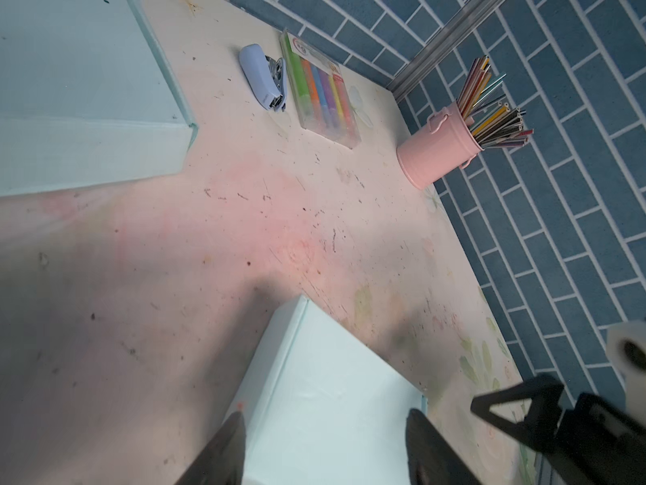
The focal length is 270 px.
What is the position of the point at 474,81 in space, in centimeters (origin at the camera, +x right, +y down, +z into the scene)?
(22.6, -22.3, 42.4)

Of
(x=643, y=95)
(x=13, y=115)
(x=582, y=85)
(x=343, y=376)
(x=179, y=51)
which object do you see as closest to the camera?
(x=13, y=115)

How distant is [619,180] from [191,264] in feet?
2.160

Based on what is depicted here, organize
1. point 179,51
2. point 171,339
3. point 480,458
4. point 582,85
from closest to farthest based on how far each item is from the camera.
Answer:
point 171,339 < point 179,51 < point 480,458 < point 582,85

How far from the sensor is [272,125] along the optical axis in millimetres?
318

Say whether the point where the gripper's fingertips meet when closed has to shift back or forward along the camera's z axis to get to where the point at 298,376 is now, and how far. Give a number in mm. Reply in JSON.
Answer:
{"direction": "forward", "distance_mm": 76}

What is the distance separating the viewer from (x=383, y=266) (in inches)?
13.95

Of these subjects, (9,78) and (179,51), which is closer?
(9,78)

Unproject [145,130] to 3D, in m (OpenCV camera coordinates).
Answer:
(-0.108, -0.063, 0.171)

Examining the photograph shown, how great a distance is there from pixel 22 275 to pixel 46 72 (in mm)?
98

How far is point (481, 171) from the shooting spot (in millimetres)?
605

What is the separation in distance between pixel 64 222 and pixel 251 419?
15.0cm

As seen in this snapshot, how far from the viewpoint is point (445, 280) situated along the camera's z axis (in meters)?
0.462

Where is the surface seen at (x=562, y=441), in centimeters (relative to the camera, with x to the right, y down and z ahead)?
(21.0, 16.2, 22.4)

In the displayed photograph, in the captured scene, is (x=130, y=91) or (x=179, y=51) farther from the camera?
(x=179, y=51)

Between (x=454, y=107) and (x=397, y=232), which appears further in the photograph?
(x=454, y=107)

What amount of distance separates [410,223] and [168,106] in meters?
0.370

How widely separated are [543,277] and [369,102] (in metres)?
0.475

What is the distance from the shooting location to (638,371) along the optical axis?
17.4cm

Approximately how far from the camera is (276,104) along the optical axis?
1.058 ft

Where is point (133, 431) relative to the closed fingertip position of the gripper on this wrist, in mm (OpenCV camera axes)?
(-100, 36, 48)

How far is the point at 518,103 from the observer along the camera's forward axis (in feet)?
1.810

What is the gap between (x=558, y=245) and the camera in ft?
1.717

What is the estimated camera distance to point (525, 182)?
55.3 centimetres

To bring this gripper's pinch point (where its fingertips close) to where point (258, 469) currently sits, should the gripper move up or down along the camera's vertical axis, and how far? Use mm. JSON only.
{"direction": "down", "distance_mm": 48}

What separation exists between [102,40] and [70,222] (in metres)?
0.104

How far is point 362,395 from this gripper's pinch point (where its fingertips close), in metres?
0.116
